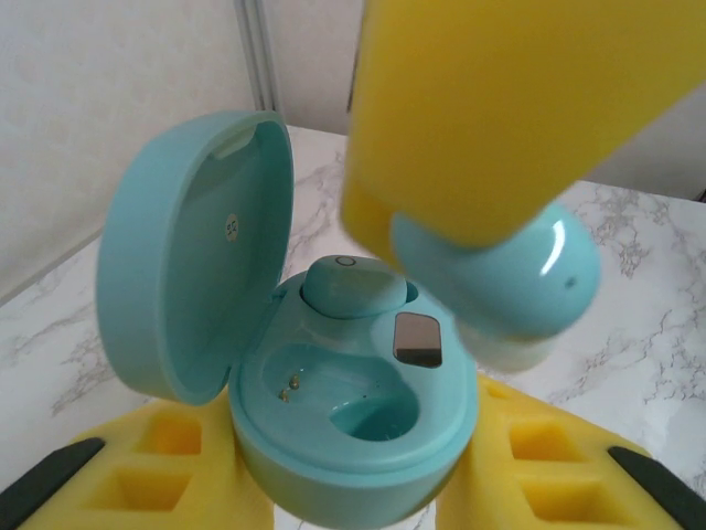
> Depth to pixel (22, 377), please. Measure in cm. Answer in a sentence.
The distance from the camera to pixel (22, 377) is 39.6 centimetres.
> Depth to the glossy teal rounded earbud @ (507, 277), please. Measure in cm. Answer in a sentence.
The distance from the camera to the glossy teal rounded earbud @ (507, 277) is 3.9 centimetres.
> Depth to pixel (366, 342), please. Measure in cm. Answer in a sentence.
The distance from the camera to pixel (366, 342) is 7.4 centimetres.
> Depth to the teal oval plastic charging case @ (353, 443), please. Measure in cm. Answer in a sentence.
The distance from the camera to the teal oval plastic charging case @ (353, 443) is 5.5 centimetres.
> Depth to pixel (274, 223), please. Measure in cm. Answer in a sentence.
The distance from the camera to pixel (274, 223) is 9.7 centimetres.
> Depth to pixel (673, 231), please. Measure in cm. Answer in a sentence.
The distance from the camera to pixel (673, 231) is 50.2 centimetres.
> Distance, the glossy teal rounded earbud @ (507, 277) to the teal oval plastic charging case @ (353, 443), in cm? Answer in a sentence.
Going straight from the glossy teal rounded earbud @ (507, 277) to the teal oval plastic charging case @ (353, 443) covers 3.1 centimetres.
